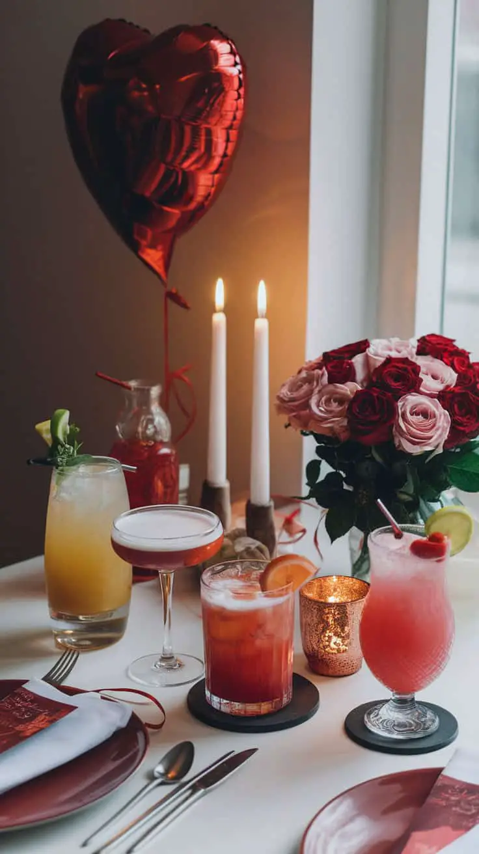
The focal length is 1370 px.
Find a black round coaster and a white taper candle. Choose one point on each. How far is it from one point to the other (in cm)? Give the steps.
Black round coaster: pixel (258, 722), depth ~ 123.4 cm
White taper candle: pixel (260, 409), depth ~ 157.8 cm
Difference in the image plane ~ 28.6 cm
Depth difference = 157.8 - 123.4 = 34.4 cm
Total distance = sqrt(difference in the image plane**2 + depth difference**2) = sqrt(28.6**2 + 34.4**2) = 44.7 cm
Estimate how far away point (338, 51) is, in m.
1.76
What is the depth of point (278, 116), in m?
1.78
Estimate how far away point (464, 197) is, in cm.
185.0
